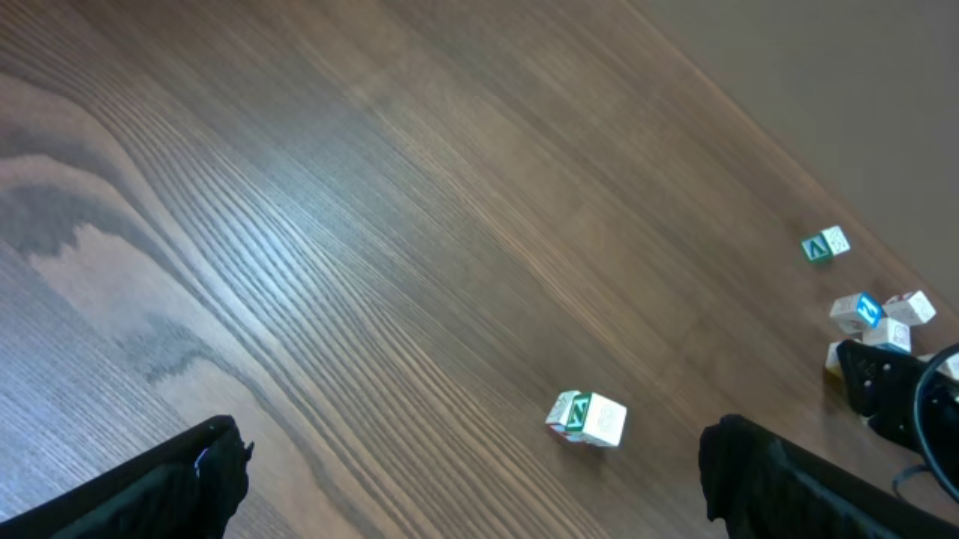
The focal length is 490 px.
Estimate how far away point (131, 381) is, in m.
0.329
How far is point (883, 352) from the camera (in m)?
0.438
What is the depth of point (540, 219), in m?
0.465
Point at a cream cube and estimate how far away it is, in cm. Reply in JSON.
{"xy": [887, 336], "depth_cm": 51.2}
